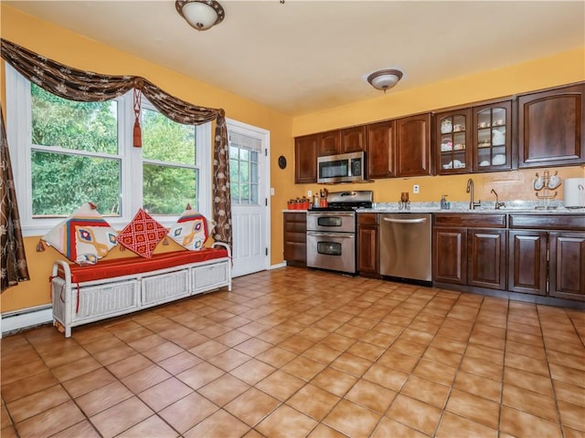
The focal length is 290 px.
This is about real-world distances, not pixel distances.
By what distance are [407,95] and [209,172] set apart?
286cm

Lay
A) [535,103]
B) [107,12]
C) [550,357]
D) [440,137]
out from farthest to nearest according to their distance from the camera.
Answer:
[440,137] > [535,103] > [107,12] > [550,357]

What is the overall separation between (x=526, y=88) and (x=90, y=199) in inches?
185

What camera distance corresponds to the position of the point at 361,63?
3271 millimetres

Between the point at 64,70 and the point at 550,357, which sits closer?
the point at 550,357

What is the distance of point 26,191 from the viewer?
238cm

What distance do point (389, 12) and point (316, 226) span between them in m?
2.78

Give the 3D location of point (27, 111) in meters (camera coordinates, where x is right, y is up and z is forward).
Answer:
(-2.16, 0.87, 2.40)

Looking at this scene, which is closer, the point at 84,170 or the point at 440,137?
the point at 84,170

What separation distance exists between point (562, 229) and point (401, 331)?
1931 mm

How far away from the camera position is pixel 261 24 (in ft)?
8.34

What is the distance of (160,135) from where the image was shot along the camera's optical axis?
10.9ft

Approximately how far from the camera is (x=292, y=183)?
17.0ft

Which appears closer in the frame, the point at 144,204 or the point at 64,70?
the point at 64,70

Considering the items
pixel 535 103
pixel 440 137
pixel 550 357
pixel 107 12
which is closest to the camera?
pixel 550 357

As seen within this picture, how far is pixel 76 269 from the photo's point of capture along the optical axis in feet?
7.63

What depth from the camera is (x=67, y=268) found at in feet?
7.30

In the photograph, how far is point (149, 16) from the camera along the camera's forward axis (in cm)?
245

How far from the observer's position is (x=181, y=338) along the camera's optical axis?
87.7 inches

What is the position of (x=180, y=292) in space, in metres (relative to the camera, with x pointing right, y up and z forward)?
(-1.15, -0.75, 3.01)

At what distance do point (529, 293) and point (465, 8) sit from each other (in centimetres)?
270

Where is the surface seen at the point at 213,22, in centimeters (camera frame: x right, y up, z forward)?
(-63, 157, 235)

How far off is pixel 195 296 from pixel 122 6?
2.75 meters
